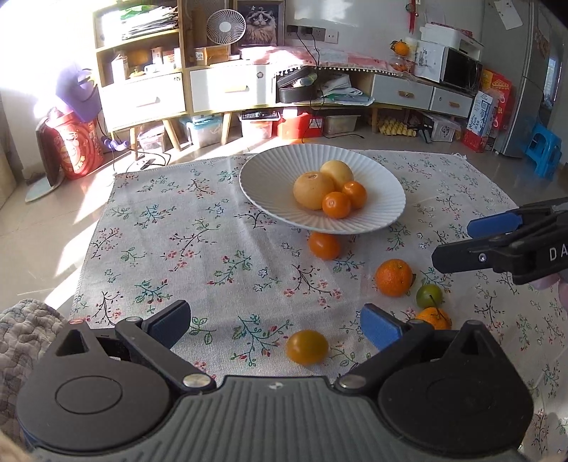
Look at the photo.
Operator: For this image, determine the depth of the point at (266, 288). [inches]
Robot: 9.7 in
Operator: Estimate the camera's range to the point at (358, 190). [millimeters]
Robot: 302 mm
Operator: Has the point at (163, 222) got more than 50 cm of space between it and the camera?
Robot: no
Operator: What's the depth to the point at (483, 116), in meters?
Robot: 1.265 m
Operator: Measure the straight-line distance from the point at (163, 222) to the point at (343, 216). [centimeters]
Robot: 21.8 cm
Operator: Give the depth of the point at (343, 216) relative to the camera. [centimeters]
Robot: 29.6 cm
